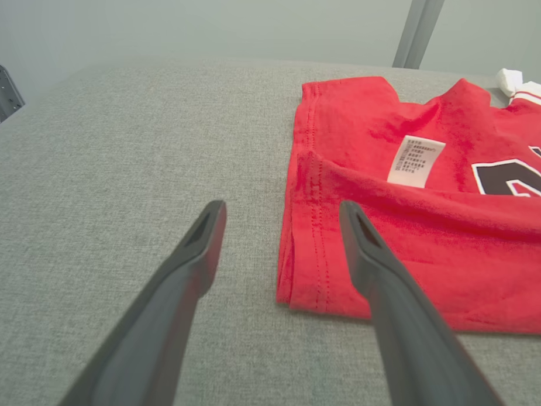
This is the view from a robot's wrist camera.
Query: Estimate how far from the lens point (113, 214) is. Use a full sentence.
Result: The estimated depth of point (113, 214) from the camera is 18.2 cm.
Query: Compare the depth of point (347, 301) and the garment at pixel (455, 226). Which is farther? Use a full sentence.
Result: As for point (347, 301) and the garment at pixel (455, 226), the farther away is the garment at pixel (455, 226).
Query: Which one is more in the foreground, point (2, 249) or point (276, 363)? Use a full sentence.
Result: Between point (2, 249) and point (276, 363), the one closer to the camera is point (276, 363).
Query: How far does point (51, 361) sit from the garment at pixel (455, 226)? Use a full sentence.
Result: The 3D distance between the garment at pixel (455, 226) and point (51, 361) comes to 22.2 cm.
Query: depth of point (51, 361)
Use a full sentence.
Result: Judging by eye, point (51, 361) is 12.9 cm from the camera.
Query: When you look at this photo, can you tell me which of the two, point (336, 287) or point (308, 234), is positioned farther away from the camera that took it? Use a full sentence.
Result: Between point (336, 287) and point (308, 234), the one lying at greater depth is point (308, 234).
